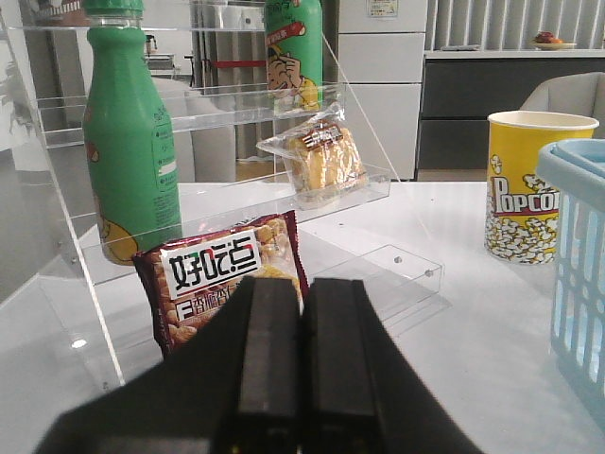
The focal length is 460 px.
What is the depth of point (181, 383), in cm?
7.1
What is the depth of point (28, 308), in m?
0.51
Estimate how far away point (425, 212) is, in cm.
77.2
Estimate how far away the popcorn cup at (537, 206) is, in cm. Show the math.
True size ≈ 19.8 cm
Endpoints: (534, 264), (544, 111)
Apparent size = √((544 - 534)² + (264 - 111)²) = 153 px
Distance = focal length · true size / apparent size = 460 · 19.8 / 153 = 59.5 cm
